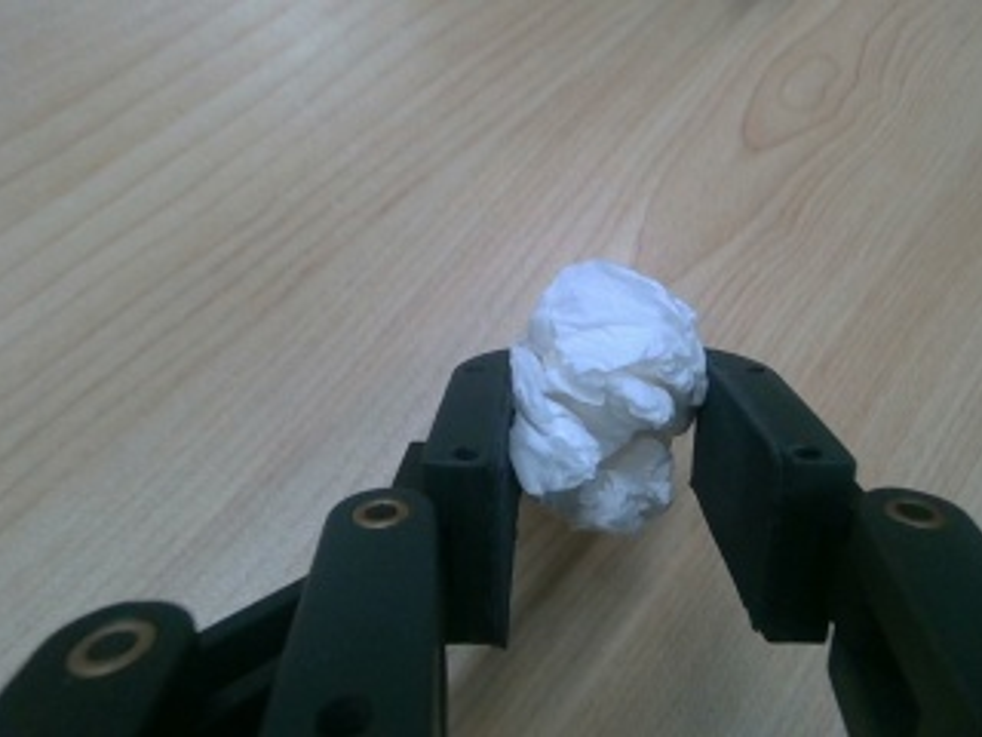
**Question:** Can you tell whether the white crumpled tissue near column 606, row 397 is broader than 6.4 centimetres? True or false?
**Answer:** False

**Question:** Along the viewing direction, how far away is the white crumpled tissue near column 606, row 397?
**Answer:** ~9.0 centimetres

